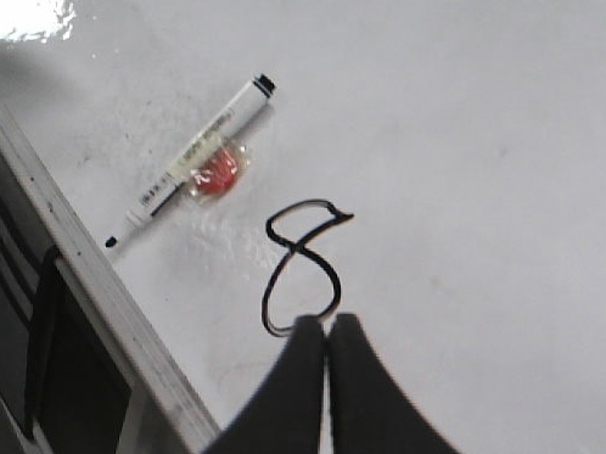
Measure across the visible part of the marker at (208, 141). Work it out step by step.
Actual size ≈ 13.9 cm
Endpoints: (105, 245), (269, 80)
Size in pixels = √((269 − 105)² + (245 − 80)²) = 233 px
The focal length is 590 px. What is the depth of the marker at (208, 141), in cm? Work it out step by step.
Distance from the camera = focal length × actual size / size in pixels = 590 × 13.9 / 233 = 35.2 cm
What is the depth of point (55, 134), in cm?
42.8
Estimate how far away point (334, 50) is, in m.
0.373
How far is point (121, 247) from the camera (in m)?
0.369
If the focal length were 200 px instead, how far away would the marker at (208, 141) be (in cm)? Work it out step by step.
Distance from the camera = focal length × actual size / size in pixels = 200 × 13.9 / 233 = 11.9 cm
